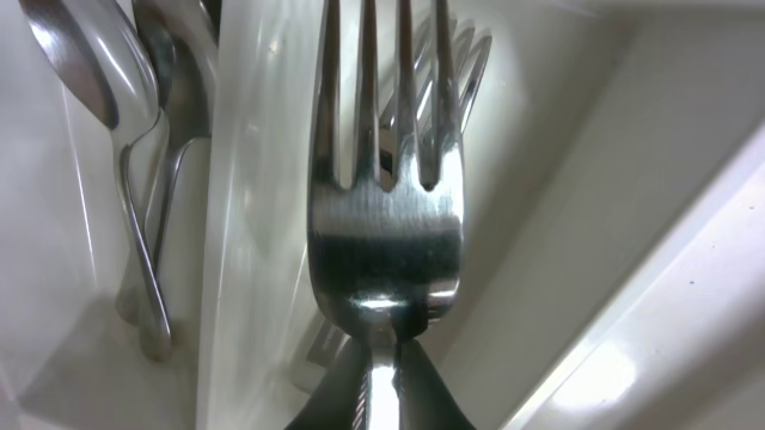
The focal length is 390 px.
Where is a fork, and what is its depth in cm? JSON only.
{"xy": [386, 233], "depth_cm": 7.8}
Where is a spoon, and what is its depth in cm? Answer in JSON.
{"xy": [84, 31], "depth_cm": 11.5}
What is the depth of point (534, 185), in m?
0.13
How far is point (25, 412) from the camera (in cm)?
19.5
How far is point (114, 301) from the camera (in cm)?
20.6
